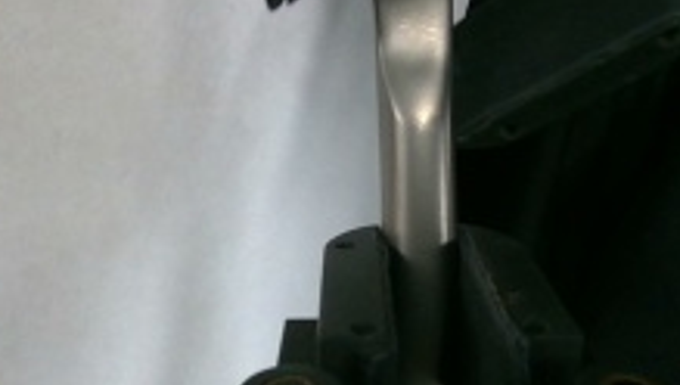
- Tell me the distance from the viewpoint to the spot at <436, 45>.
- Along the camera's viewing axis, the spot at <436, 45> is 8.9 centimeters out.
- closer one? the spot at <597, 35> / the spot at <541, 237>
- Between the spot at <597, 35> and the spot at <541, 237>, the one closer to the camera is the spot at <597, 35>.
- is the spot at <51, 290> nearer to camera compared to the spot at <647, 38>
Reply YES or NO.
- NO.
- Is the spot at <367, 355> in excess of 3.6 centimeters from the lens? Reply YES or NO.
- YES.
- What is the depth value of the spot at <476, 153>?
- The spot at <476, 153> is at a depth of 21.9 centimeters.
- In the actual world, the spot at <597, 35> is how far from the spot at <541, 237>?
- The distance of the spot at <597, 35> from the spot at <541, 237> is about 13.9 centimeters.
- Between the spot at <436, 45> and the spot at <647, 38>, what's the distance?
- The segment joining the spot at <436, 45> and the spot at <647, 38> has a length of 3.1 centimeters.
